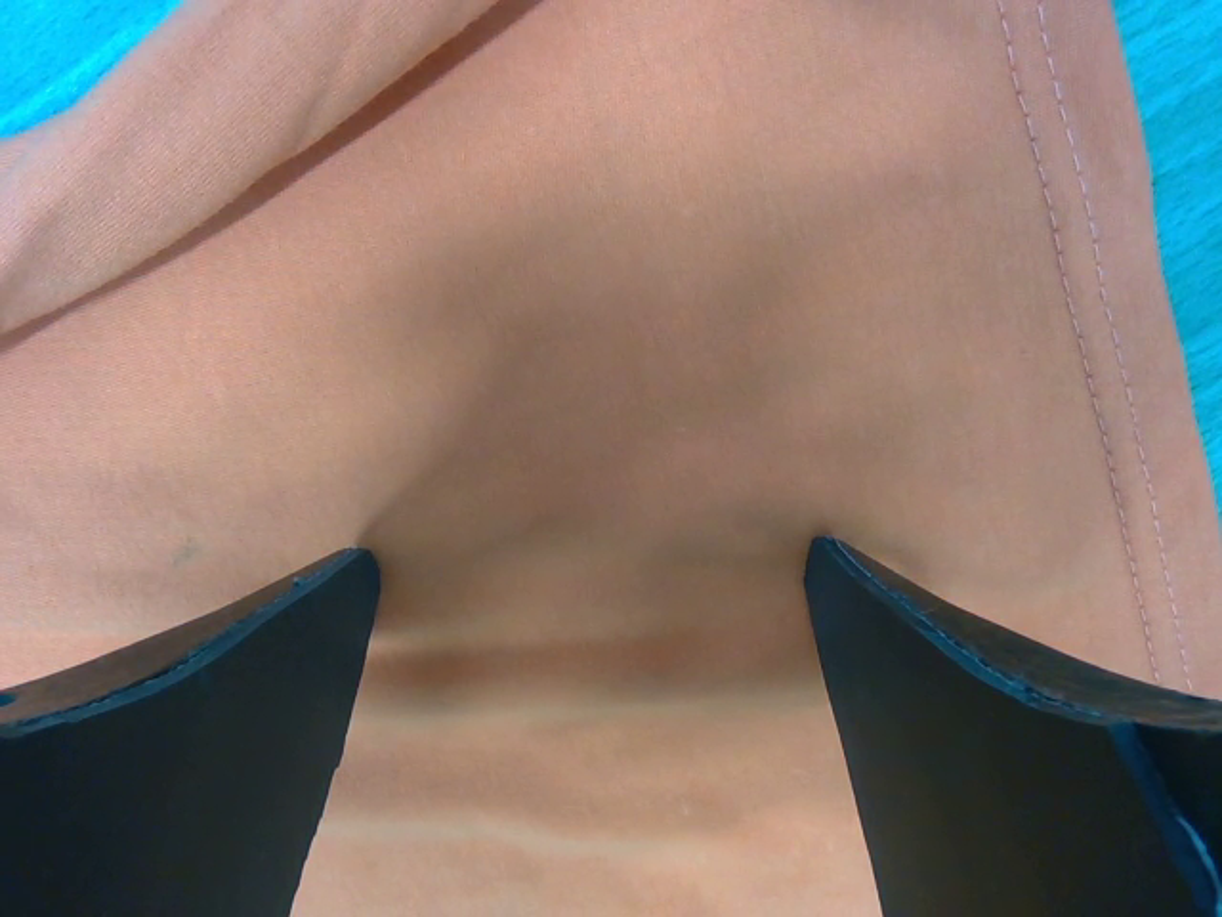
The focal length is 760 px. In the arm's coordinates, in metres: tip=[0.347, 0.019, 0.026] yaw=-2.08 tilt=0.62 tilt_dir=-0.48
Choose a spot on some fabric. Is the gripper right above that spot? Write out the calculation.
Fabric: at (592, 478)
Spot straight below the gripper: (589, 554)
Gap right in the picture: about 0.002 m
Gap up in the picture: about 0.016 m
Picture right, in the arm's axes = (cos(yaw), sin(yaw)) = (cos(-2.08), sin(-2.08)) = (-0.487, -0.873)
Picture up, in the arm's axes = (-sin(yaw), cos(yaw)) = (0.873, -0.487)
Move = gap right * picture right + gap up * picture up = 0.002 * (-0.487, -0.873) + 0.016 * (0.873, -0.487) = (0.013, -0.010) m
Goal = tip + move = (0.347, 0.019) + (0.013, -0.010) = (0.360, 0.009) m
Distance to move = sqrt(0.013^2 + (-0.010)^2) = 0.016 m
Lined up (within 0.02 m)? 0.016 < 0.02, so yes
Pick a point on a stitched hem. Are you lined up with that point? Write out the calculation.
Stitched hem: at (1089, 287)
Spot straight below the gripper: (589, 554)
Gap right in the picture: about 0.093 m
Gap up in the picture: about 0.052 m
Picture right, in the arm's axes = (cos(yaw), sin(yaw)) = (cos(-2.08), sin(-2.08)) = (-0.487, -0.873)
Picture up, in the arm's axes = (-sin(yaw), cos(yaw)) = (0.873, -0.487)
Move = gap right * picture right + gap up * picture up = 0.093 * (-0.487, -0.873) + 0.052 * (0.873, -0.487) = (0.000, -0.107) m
Goal = tip + move = (0.347, 0.019) + (0.000, -0.107) = (0.347, -0.088) m
Distance to move = sqrt(0.000^2 + (-0.107)^2) = 0.107 m
Lined up (within 0.02 m)? 0.107 >= 0.02, so no
